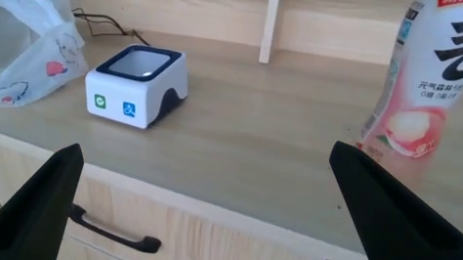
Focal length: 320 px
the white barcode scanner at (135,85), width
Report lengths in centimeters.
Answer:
13.6cm
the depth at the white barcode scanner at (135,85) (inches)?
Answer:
14.6in
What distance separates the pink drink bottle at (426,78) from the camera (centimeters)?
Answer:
25.1cm
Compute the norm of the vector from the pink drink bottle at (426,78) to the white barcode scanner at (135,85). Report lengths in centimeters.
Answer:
27.9cm
